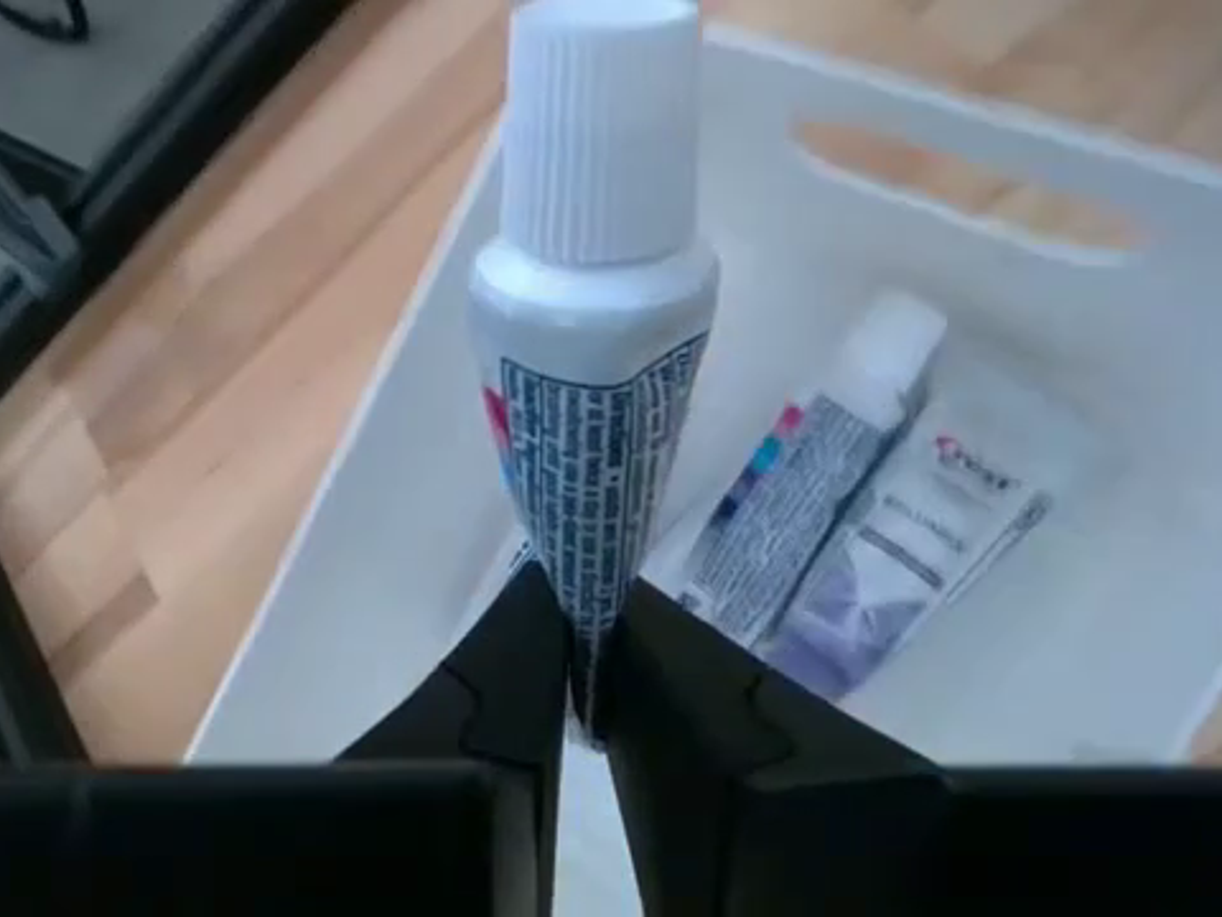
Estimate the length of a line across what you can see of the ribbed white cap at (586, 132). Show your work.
Actual size ≈ 1.7 cm
Endpoints: (502, 132), (696, 132)
Size in the image = 696 - 502 = 194 px
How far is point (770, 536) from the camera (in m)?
0.184
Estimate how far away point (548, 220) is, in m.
0.072
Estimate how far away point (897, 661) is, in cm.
18.3
